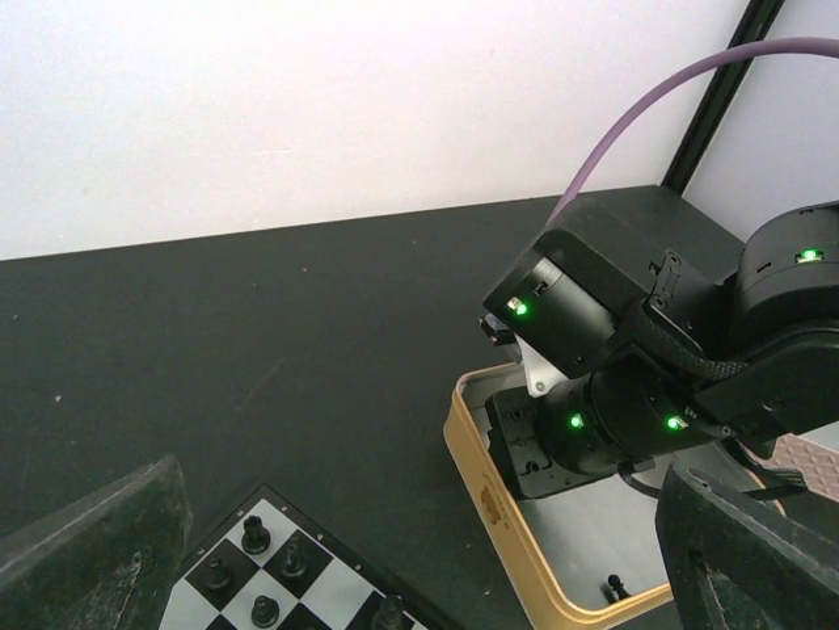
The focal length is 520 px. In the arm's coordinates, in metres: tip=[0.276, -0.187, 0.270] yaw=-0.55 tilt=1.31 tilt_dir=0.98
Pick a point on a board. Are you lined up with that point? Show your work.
Board: at (338, 593)
Where the gripper would land if lowered straight down: below the picture
Offset right in the picture ≈ -0.016 m
Offset up in the picture ≈ 0.072 m
Picture right, in the arm's axes = (cos(yaw), sin(yaw)) = (cos(-0.55), sin(-0.55)) = (0.853, -0.523)
Picture up, in the arm's axes = (-sin(yaw), cos(yaw)) = (0.523, 0.853)
Move = offset right × picture right + offset up × picture up = -0.016 × (0.853, -0.523) + 0.072 × (0.523, 0.853) = (0.024, 0.070) m
Target = tip + move = (0.276, -0.187) + (0.024, 0.070) = (0.300, -0.117) m
Length of the move = √(0.024² + 0.070²) = 0.074 m
Lined up (within 0.02 m)? 0.074 ≥ 0.02, so no
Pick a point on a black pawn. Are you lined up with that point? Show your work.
Black pawn: at (257, 537)
Where the gripper would land if lowered straight down: below the picture
Offset right in the picture ≈ -0.071 m
Offset up in the picture ≈ 0.098 m
Picture right, in the arm's axes = (cos(yaw), sin(yaw)) = (cos(-0.55), sin(-0.55)) = (0.853, -0.523)
Picture up, in the arm's axes = (-sin(yaw), cos(yaw)) = (0.523, 0.853)
Move = offset right × picture right + offset up × picture up = -0.071 × (0.853, -0.523) + 0.098 × (0.523, 0.853) = (-0.009, 0.121) m
Target = tip + move = (0.276, -0.187) + (-0.009, 0.121) = (0.267, -0.066) m
Length of the move = √((-0.009)² + 0.121²) = 0.121 m
Lined up (within 0.02 m)? 0.121 ≥ 0.02, so no
